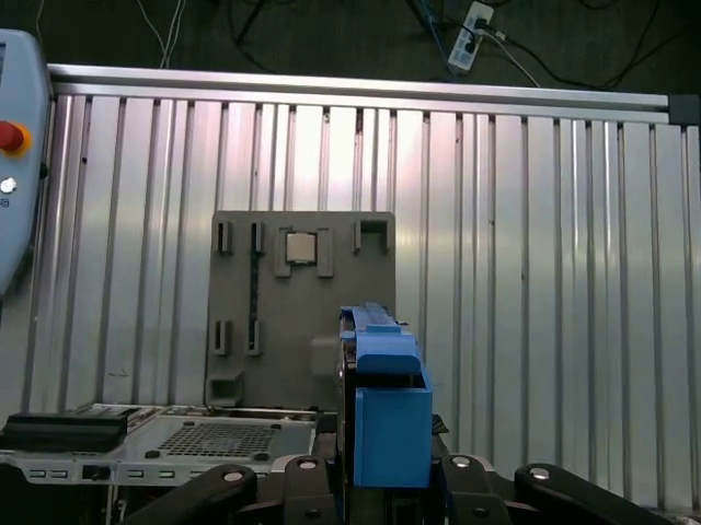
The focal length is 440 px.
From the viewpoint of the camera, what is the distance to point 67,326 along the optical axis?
19.06 inches

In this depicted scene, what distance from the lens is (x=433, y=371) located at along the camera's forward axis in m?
0.493

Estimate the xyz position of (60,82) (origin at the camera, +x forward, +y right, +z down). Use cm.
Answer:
(50.7, -33.9, -21.9)

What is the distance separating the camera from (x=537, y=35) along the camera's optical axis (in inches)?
55.91

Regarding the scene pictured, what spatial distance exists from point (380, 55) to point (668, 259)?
45.04 inches

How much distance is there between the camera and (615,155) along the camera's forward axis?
0.523m

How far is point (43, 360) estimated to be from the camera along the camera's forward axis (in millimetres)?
480

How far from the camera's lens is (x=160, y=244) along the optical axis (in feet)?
1.628

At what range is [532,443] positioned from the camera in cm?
49.0

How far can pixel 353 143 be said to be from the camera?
1.683 ft

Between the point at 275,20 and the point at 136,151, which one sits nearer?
the point at 136,151

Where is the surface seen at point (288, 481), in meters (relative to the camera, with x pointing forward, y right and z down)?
(0.102, -0.014, 0.051)

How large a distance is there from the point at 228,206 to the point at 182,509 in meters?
0.439

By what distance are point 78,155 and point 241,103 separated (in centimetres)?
19.9

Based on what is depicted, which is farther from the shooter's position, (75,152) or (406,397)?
(75,152)

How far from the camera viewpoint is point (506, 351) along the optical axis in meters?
0.498

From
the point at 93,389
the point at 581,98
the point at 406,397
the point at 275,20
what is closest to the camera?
the point at 406,397

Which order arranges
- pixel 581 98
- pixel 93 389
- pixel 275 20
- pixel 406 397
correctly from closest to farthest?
pixel 406 397, pixel 93 389, pixel 581 98, pixel 275 20

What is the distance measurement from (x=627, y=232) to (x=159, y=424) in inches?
21.85

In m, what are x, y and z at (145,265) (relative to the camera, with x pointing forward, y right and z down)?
(0.495, -0.232, -0.003)

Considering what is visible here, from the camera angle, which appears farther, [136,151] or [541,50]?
[541,50]

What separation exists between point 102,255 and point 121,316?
74 millimetres

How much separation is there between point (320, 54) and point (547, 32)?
75.4 centimetres
